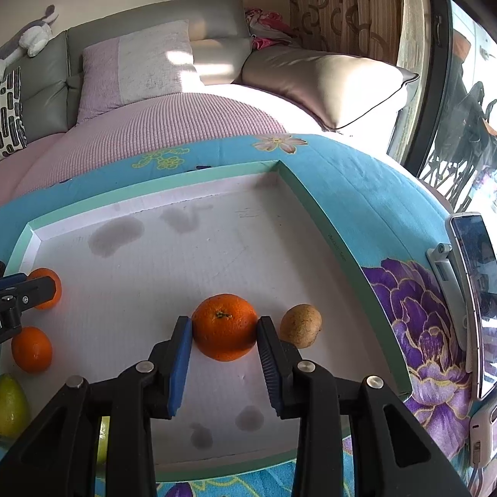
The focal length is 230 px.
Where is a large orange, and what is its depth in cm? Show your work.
Pixel: (223, 320)
Edge pixels: (224, 294), (224, 361)
Size in pixels = 361 - 294 = 67 px
True size ~ 3.6 cm
Depth = focal length * true size / size in pixels = 230 * 3.6 / 67 = 12.4 cm
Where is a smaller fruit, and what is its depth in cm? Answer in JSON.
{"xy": [32, 349], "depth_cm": 11.5}
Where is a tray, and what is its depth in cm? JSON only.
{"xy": [137, 256], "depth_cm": 19.1}
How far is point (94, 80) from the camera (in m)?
0.48
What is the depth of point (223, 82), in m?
0.67
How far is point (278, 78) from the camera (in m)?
0.49
